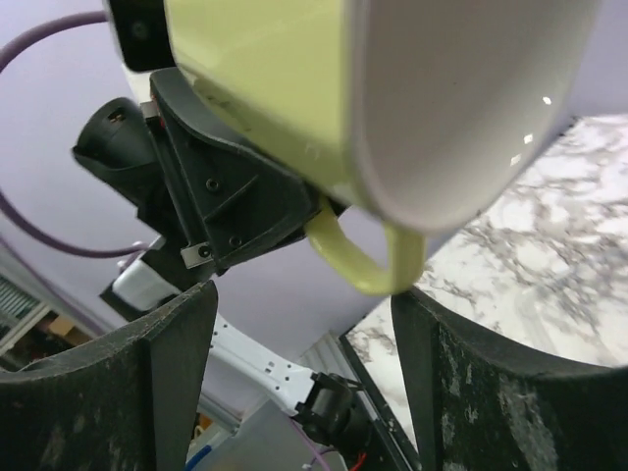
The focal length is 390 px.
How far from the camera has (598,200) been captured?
64.3 centimetres

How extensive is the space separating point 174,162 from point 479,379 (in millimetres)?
178

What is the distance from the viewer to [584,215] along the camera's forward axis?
641 millimetres

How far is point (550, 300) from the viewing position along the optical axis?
0.569 meters

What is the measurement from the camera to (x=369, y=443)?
23.25 inches

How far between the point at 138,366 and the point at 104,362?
0.039 feet

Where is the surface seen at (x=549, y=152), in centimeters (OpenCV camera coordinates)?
(50.0, -18.4, 81.8)

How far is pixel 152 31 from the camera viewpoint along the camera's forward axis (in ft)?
0.646

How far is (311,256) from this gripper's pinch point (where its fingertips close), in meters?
0.664

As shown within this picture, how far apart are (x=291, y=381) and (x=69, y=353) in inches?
19.35

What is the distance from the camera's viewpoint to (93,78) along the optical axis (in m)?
0.625

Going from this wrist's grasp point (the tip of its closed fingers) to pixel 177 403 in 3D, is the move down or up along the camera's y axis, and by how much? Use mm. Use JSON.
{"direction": "down", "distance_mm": 27}

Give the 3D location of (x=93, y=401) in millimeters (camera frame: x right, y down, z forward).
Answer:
(-40, 29, 68)

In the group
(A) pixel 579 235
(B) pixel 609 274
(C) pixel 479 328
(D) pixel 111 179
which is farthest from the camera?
(A) pixel 579 235

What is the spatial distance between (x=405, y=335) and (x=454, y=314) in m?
0.022

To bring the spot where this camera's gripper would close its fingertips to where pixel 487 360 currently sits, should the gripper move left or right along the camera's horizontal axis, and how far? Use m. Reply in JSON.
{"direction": "right", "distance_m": 0.038}

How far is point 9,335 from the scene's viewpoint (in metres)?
2.168

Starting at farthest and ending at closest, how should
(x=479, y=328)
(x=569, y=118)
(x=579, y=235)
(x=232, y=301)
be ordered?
(x=569, y=118) > (x=232, y=301) > (x=579, y=235) > (x=479, y=328)

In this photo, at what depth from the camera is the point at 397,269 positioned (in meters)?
0.108

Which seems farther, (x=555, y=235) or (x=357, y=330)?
(x=357, y=330)

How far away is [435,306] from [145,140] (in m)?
0.224

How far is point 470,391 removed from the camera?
0.234 ft

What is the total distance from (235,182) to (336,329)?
0.764 meters

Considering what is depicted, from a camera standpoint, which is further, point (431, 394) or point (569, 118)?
point (569, 118)

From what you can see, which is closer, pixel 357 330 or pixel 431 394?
pixel 431 394

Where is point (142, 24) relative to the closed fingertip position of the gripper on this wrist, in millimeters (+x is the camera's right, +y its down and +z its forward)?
(-84, -129, 46)

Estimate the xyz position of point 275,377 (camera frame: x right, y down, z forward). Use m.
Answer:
(-0.058, 0.194, 0.536)
